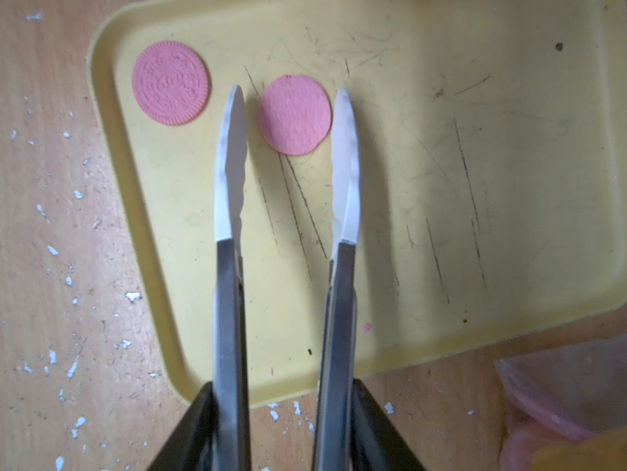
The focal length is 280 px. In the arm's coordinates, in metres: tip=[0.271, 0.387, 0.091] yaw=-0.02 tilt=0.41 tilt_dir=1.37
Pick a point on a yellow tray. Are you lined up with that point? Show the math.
Yellow tray: at (504, 241)
Where the gripper would land: (267, 314)
Offset right in the picture: about 0.153 m
Offset up in the picture: about 0.043 m
Picture right, in the arm's axes = (cos(yaw), sin(yaw)) = (cos(-0.02), sin(-0.02)) = (1.000, -0.020)
Picture up, in the arm's axes = (-sin(yaw), cos(yaw)) = (0.020, 1.000)
Move = offset right * picture right + offset up * picture up = 0.153 * (1.000, -0.020) + 0.043 * (0.020, 1.000) = (0.154, 0.040) m
New position = tip + move = (0.271, 0.387) + (0.154, 0.040) = (0.425, 0.427) m
Distance to move = sqrt(0.154^2 + 0.040^2) = 0.159 m
Lined up (within 0.02 m)? 0.159 >= 0.02, so no
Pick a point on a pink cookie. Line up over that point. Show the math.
Pink cookie: at (294, 116)
Where the gripper would land: (267, 314)
Offset right in the picture: about 0.016 m
Offset up in the picture: about 0.112 m
Picture right, in the arm's axes = (cos(yaw), sin(yaw)) = (cos(-0.02), sin(-0.02)) = (1.000, -0.020)
Picture up, in the arm's axes = (-sin(yaw), cos(yaw)) = (0.020, 1.000)
Move = offset right * picture right + offset up * picture up = 0.016 * (1.000, -0.020) + 0.112 * (0.020, 1.000) = (0.018, 0.112) m
New position = tip + move = (0.271, 0.387) + (0.018, 0.112) = (0.289, 0.499) m
Distance to move = sqrt(0.018^2 + 0.112^2) = 0.113 m
Already lined up (within 0.02 m)? 0.113 >= 0.02, so no
